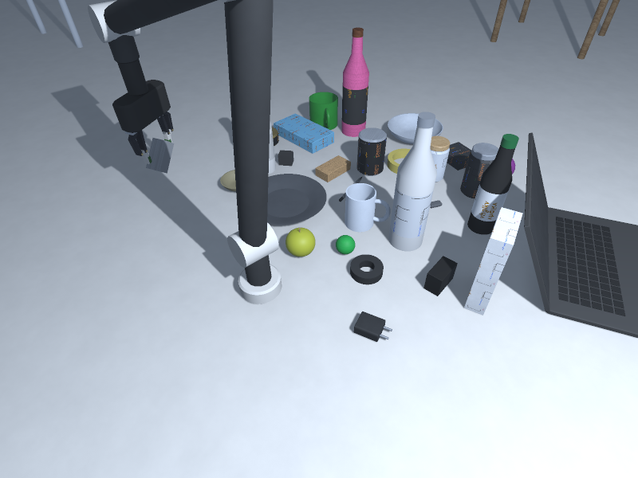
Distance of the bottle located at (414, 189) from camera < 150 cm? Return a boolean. True
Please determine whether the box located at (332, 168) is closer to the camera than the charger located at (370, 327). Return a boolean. False
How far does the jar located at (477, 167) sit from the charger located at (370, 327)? About 49.6 cm
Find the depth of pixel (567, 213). About 95.5 cm
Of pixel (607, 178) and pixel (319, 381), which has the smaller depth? Pixel (319, 381)
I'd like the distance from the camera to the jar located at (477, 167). About 96.1 cm
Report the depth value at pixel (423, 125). About 71.1 cm
